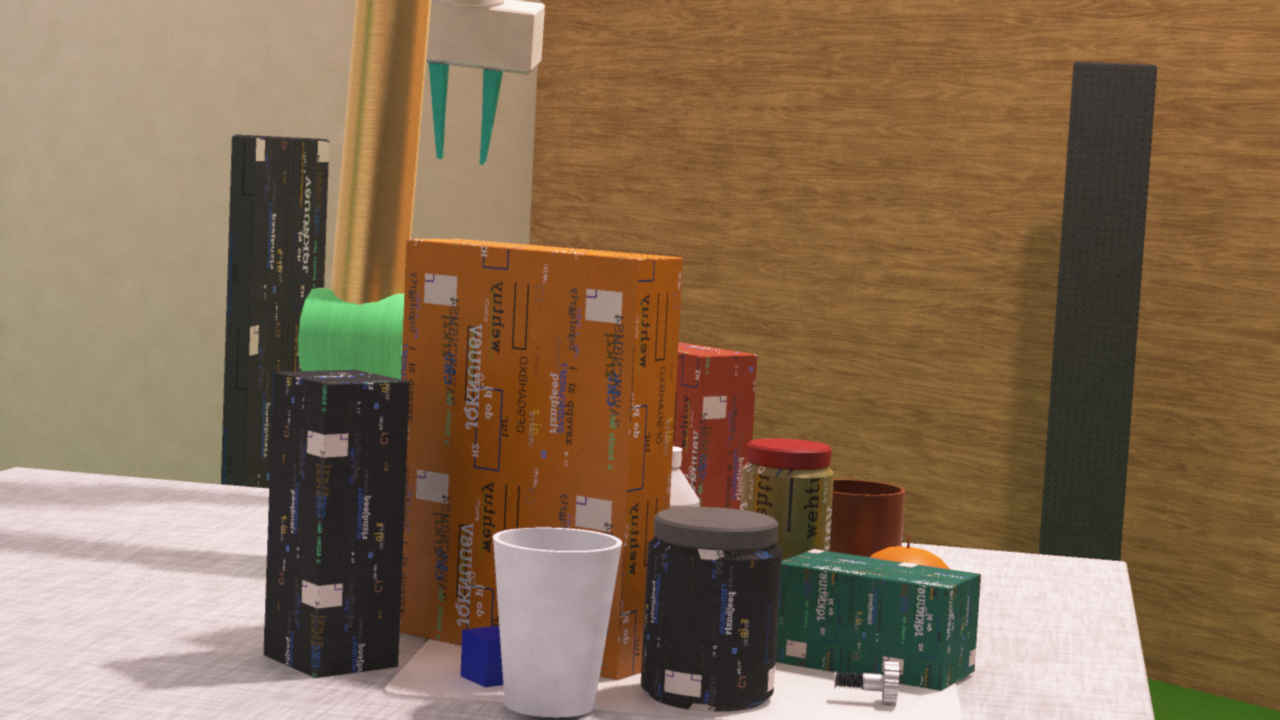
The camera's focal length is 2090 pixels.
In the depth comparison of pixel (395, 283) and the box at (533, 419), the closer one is the box at (533, 419).
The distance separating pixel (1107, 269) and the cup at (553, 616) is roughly 2.76 m.
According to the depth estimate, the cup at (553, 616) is 1.31 m from the camera.
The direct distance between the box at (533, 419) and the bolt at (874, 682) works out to 0.29 m.
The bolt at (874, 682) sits 1.39 m from the camera.
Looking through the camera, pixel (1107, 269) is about 3.89 m away.
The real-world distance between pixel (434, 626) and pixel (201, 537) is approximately 0.43 m.
